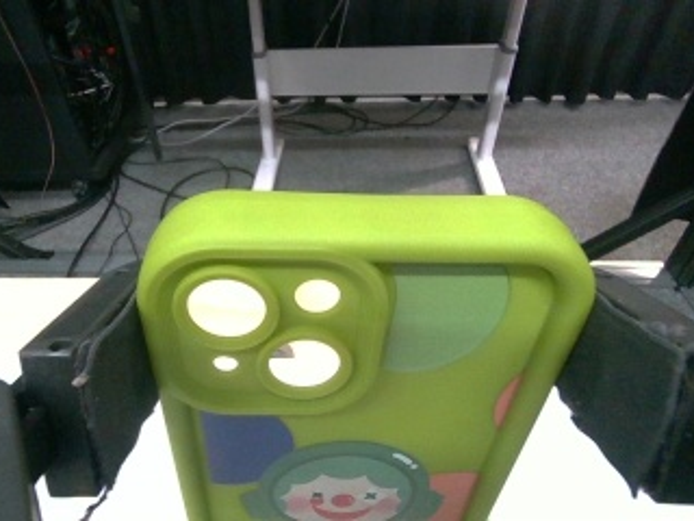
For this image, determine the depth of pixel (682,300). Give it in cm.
Looks like 126.5 cm.

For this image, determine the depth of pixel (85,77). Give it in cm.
Looks like 151.4 cm.

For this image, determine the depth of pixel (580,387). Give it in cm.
Looks like 8.7 cm.

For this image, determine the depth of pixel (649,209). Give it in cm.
Looks like 117.8 cm.

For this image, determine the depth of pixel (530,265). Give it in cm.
Looks like 7.6 cm.

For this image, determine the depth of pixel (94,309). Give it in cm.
Looks like 7.1 cm.

